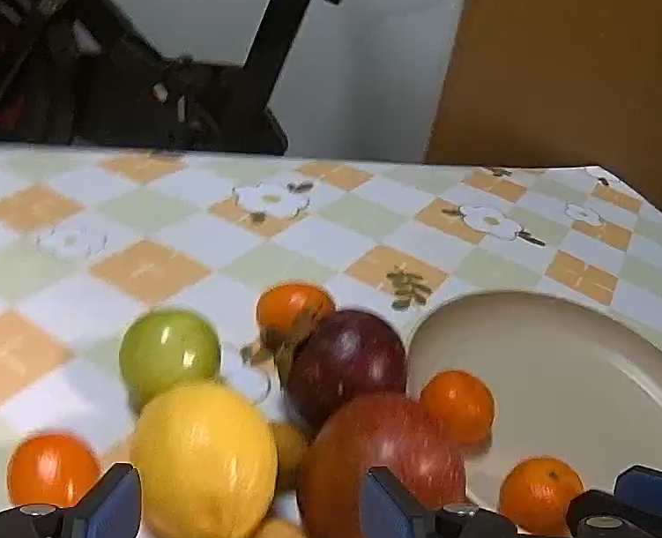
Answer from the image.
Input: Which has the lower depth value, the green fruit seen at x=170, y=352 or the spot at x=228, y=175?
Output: The green fruit seen at x=170, y=352
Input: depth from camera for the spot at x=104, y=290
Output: 36.0 centimetres
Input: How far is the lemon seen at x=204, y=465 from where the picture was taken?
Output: 21.7 centimetres
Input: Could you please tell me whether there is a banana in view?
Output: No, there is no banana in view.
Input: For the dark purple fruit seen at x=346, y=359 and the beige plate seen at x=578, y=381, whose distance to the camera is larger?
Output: The beige plate
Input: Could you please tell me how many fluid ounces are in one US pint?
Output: 16 US fluid ounces
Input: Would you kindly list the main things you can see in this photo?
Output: Assorted fruits, a plate, a patterned tablecloth, gripper parts, a wall
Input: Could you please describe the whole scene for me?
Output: A colourful group of round fruits sits on a table covered with a checkered, flower-patterned cloth, next to a beige plate. Dark gripper parts show along the bottom edge. Behind the table there are a pale wall, a brown panel and some dark equipment or furniture.
